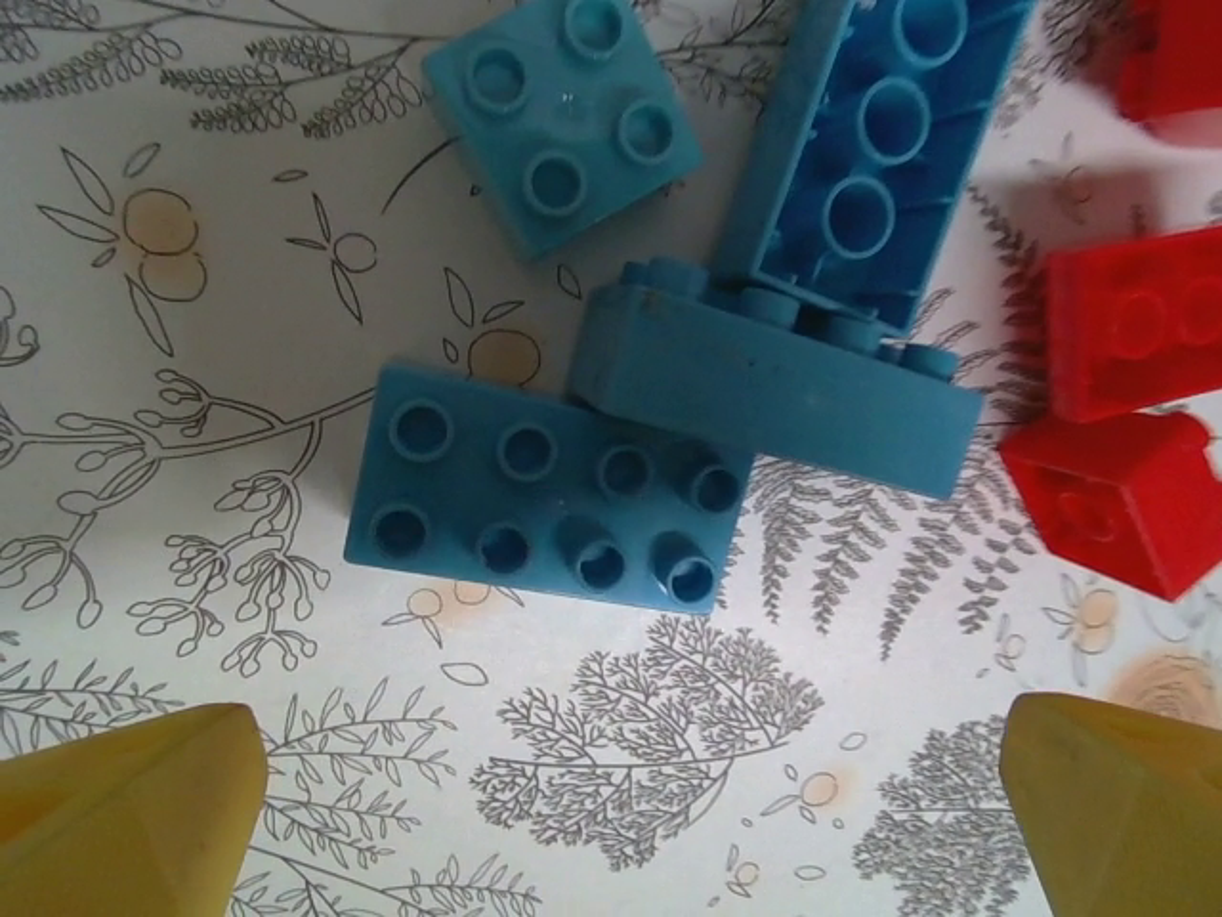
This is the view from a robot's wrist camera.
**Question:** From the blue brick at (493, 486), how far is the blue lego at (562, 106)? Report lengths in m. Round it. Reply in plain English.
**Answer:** Looks like 0.06 m.

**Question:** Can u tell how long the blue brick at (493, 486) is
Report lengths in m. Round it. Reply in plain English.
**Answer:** My estimate is 0.06 m.

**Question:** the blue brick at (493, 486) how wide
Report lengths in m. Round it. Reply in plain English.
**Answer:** That'd be about 0.03 m.

